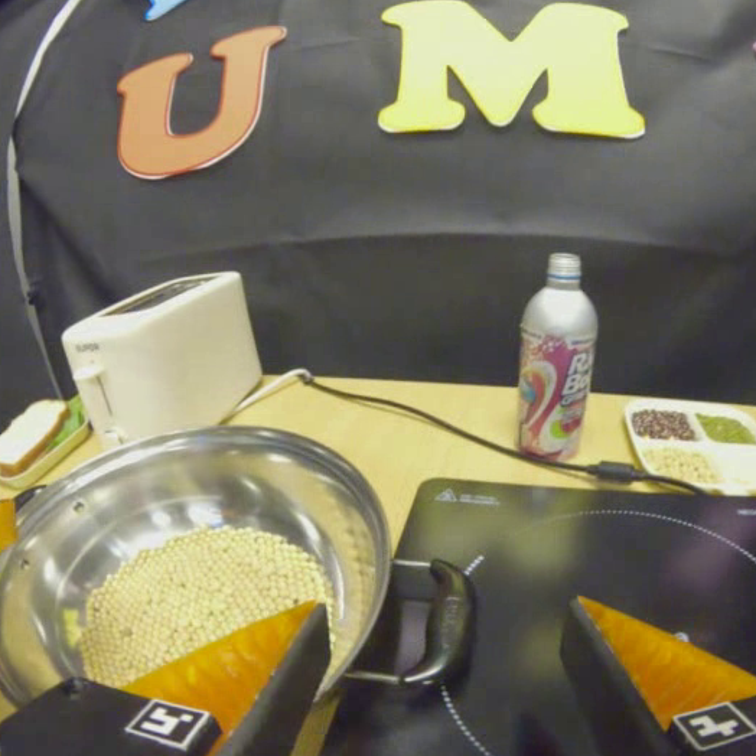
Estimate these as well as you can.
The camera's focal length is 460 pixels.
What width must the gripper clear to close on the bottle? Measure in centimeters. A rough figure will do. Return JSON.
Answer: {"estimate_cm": 6}
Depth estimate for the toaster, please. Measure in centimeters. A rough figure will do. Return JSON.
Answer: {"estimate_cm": 38}
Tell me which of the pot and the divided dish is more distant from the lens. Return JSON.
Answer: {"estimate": "divided dish"}
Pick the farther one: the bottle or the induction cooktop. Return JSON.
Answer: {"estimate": "bottle"}
